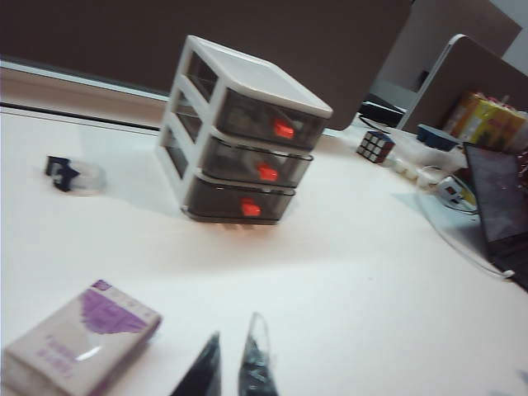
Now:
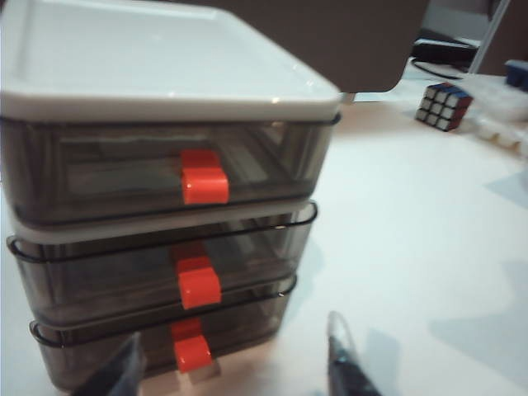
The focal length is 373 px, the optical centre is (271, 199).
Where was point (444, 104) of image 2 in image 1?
[375, 144]
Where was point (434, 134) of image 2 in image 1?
[367, 162]
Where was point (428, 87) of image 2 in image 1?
[367, 132]
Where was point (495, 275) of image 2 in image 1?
[387, 230]
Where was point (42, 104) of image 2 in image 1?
[245, 89]
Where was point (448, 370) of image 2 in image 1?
[356, 253]
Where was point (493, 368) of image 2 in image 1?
[377, 258]
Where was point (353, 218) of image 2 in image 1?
[315, 190]
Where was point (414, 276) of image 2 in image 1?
[345, 220]
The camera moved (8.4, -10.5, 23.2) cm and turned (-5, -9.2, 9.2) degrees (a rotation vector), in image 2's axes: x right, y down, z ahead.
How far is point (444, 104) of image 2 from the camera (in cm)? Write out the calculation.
In image 1: (375, 144)
Lens distortion: small
Without the rotation = (375, 144) rotated by (5, 9.2, -9.2) degrees = (432, 84)
Parallax in y = 84 − 104 = -20 px
Pixels from centre = 84 − 199 = -115 px
Depth = (focal length × move down − pixels from centre × move ahead) / parallax = (373 × (-10.5) − (-115) × 23.2) / (-20) = (-3916.5 − (-2668)) / (-20) = -1248.5 / (-20) = 62.4 cm
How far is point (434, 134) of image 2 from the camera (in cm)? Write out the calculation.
In image 1: (367, 162)
Lens distortion: small
Without the rotation = (367, 162) rotated by (5, 9.2, -9.2) degrees = (425, 105)
Parallax in y = 105 − 134 = -29 px
Pixels from centre = 105 − 199 = -94 px
Depth = (focal length × move down − pixels from centre × move ahead) / parallax = (373 × (-10.5) − (-94) × 23.2) / (-29) = (-3916.5 − (-2180.8)) / (-29) = -1735.7 / (-29) = 59.9 cm
